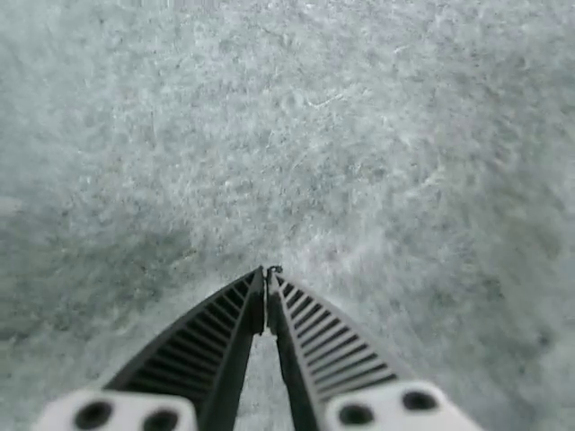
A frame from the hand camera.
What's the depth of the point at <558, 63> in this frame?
approximately 22.3 cm
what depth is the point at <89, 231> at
approximately 17.9 cm
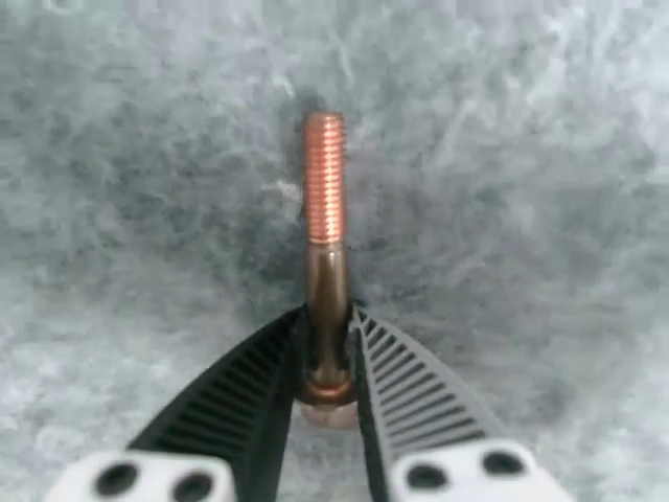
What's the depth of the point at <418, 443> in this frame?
approximately 7.9 cm
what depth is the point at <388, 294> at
approximately 11.8 cm
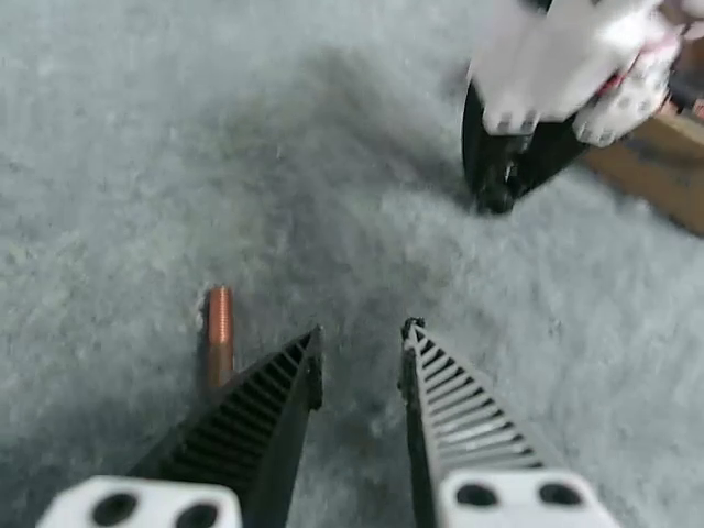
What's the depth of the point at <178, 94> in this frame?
approximately 28.3 cm
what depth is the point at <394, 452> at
approximately 18.8 cm
